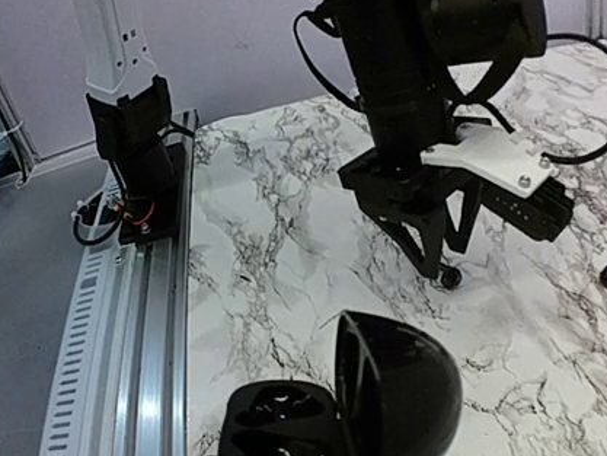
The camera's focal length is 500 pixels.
Q1. Give me the difference in range between pixel column 37, row 149 and pixel column 268, row 353, the first being farther.
(1) 0.37 m (2) 0.20 m (3) 0.11 m
A1. 1

Q2. Any idea how far pixel column 534, row 50 is from pixel column 601, row 28?
(1) 1.41 m (2) 0.72 m
A2. 2

Q3. Pixel column 534, row 44 is less than 0.6 m from camera, true?
(1) No (2) Yes
A3. 2

Q4. Is pixel column 213, row 262 in excess of 0.2 m from the lens?
(1) Yes (2) No
A4. 1

Q5. Answer this for the image: pixel column 191, row 316 closer to the camera than pixel column 534, row 50?
(1) No (2) Yes
A5. 1

Q6. please estimate depth for pixel column 601, row 28
(1) 1.36 m (2) 0.76 m (3) 2.44 m
A6. 2

